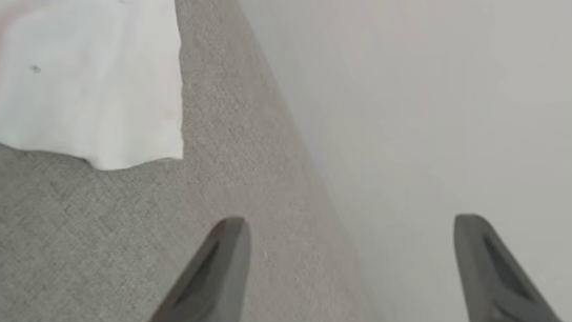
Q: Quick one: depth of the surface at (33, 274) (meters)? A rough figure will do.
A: That's 0.16 m.
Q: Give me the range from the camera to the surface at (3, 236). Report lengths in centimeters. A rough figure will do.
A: It's roughly 16 cm from the lens.
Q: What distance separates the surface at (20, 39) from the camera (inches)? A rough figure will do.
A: Roughly 6 in.
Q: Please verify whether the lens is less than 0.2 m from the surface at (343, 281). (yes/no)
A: No.
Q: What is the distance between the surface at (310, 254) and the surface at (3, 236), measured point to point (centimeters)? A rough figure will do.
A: Just about 22 cm.
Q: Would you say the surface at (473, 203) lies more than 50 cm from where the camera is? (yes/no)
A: Yes.
